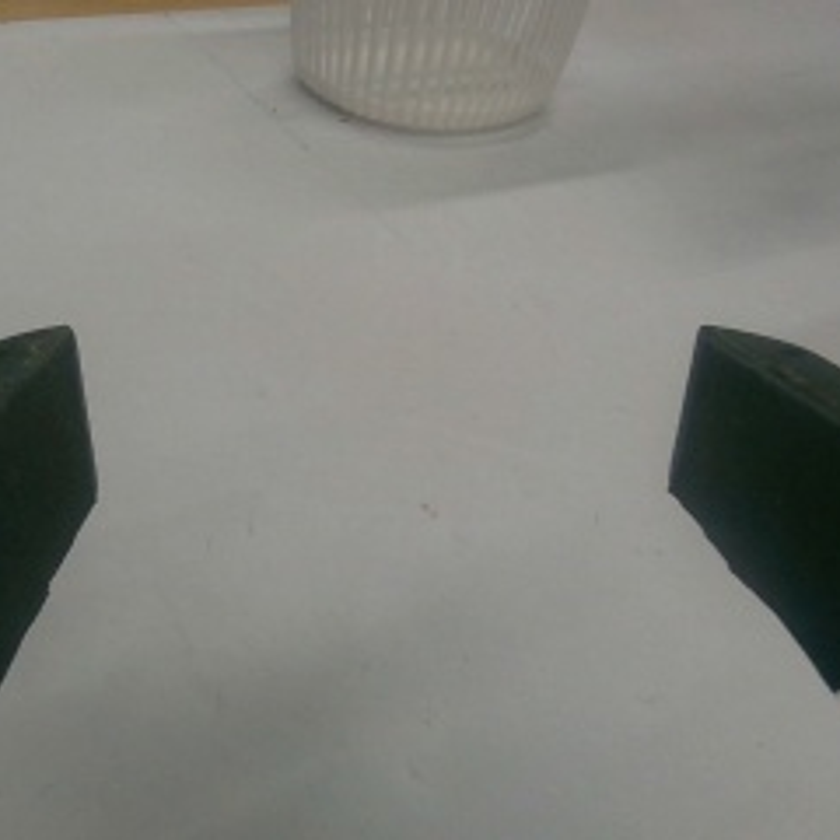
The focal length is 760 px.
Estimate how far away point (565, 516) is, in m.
0.187
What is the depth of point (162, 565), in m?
0.162
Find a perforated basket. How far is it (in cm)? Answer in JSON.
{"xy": [435, 64], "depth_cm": 29.9}
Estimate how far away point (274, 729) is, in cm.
14.1
